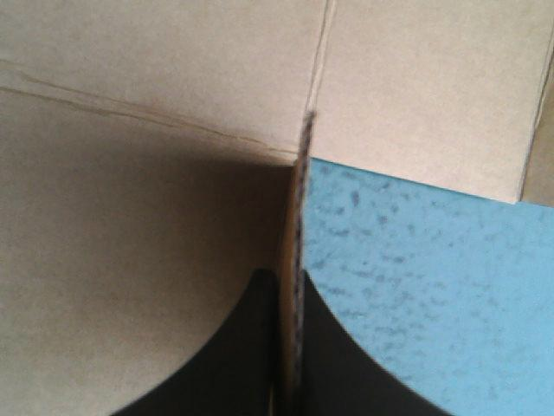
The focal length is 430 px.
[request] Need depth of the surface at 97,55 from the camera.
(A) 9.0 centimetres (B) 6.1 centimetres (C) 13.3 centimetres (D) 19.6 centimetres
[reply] C
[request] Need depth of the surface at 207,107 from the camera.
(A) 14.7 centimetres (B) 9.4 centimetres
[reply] A
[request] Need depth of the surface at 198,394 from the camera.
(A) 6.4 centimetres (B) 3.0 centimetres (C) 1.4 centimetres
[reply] A
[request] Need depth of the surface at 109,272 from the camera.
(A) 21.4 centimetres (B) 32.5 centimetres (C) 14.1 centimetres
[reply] C
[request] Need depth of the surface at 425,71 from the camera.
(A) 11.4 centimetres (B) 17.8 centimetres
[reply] B
